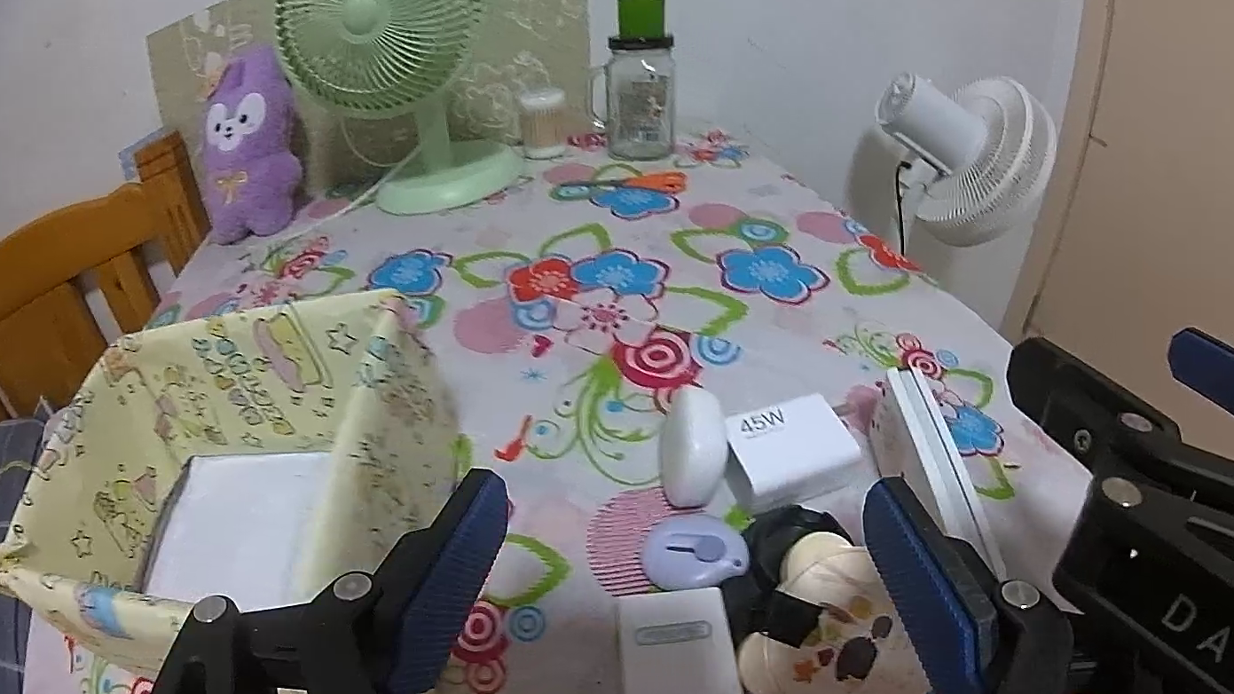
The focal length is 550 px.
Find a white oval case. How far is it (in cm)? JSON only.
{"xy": [695, 448], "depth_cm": 22.0}
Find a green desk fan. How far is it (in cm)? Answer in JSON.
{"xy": [384, 40], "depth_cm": 35.8}
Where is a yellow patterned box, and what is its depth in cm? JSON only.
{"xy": [224, 404], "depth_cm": 21.3}
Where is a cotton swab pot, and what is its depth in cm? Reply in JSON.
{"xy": [541, 124], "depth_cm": 59.1}
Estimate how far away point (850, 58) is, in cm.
75.6
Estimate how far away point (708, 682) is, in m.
0.154
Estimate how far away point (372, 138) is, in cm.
57.7
